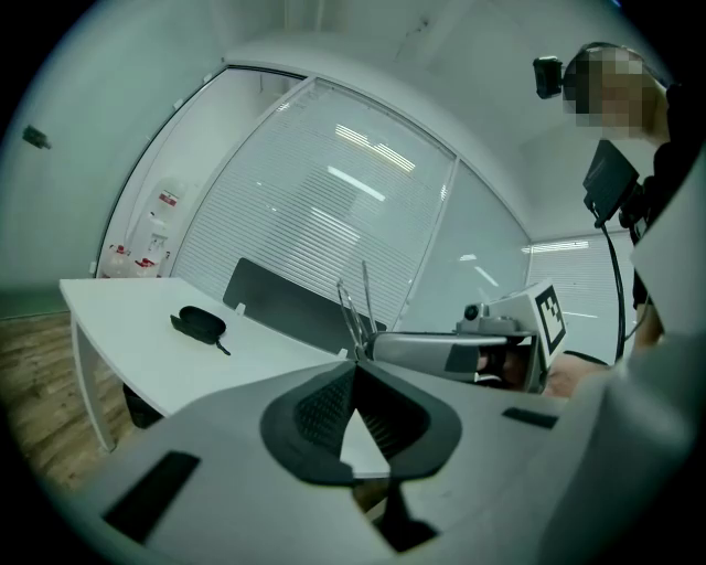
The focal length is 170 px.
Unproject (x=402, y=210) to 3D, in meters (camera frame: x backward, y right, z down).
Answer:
(-0.851, 0.265, -0.392)

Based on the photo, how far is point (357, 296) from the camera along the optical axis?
31.53 inches

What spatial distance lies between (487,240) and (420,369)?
1352 millimetres

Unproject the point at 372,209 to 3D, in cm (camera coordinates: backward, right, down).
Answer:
(-81.4, 9.7, -37.5)

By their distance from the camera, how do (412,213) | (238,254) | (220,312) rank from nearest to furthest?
(220,312)
(238,254)
(412,213)

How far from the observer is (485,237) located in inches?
39.62

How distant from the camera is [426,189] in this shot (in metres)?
0.89

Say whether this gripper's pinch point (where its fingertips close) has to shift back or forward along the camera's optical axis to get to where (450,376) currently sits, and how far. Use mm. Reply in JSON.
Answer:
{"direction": "back", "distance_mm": 20}

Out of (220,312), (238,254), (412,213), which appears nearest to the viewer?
(220,312)

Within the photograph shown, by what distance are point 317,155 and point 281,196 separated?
1.005 feet

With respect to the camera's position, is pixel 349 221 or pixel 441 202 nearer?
pixel 349 221

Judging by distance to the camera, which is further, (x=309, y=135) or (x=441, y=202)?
(x=441, y=202)

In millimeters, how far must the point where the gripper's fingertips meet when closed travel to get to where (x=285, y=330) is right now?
690

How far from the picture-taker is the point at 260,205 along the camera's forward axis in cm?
70.0

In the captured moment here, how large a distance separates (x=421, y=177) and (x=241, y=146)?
3.484 feet

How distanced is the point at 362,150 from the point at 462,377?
1.08m

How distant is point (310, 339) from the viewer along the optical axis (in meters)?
0.72

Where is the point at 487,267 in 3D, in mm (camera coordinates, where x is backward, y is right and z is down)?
(-1006, 956, -101)

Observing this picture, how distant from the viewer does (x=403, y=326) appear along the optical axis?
850mm

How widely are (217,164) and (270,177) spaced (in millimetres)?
327

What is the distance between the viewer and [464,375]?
0.09 metres

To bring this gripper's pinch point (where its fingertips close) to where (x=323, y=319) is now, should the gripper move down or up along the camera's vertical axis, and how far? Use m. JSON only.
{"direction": "down", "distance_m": 0.117}

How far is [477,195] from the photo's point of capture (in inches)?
39.23

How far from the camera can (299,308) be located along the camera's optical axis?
2.332 ft

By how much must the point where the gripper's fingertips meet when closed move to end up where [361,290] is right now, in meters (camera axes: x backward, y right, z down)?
(-0.694, 0.030, -0.009)

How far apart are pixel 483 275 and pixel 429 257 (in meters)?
0.51

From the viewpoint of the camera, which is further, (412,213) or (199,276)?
(412,213)
